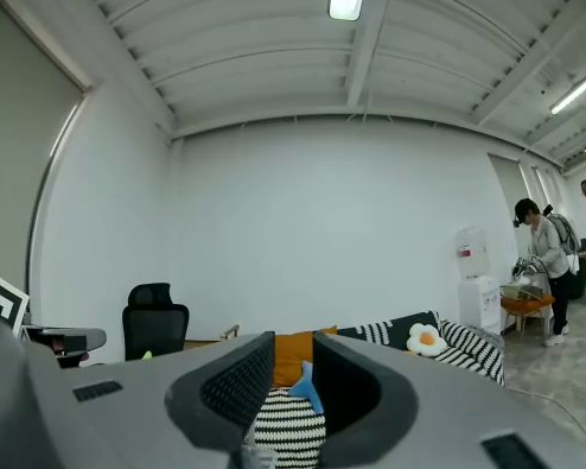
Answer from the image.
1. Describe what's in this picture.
A wide-angle view of a white-walled room with gripper parts in the foreground, a couch with cushions, a black office chair, a water dispenser, and a person standing at the right.
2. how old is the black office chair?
The photo can't show how old the chair is.
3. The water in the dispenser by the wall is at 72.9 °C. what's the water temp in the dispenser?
The water in the dispenser is at 72.9 °C.
4. Tell me whether the surface at x=247, y=264 is closer to the camera than the blue star pillow at x=306, y=386. True or false?
false
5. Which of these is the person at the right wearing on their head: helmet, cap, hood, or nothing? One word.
Cap
6. For this image, is the surface at x=269, y=89 less than 3 m away from the camera? True or false?
true
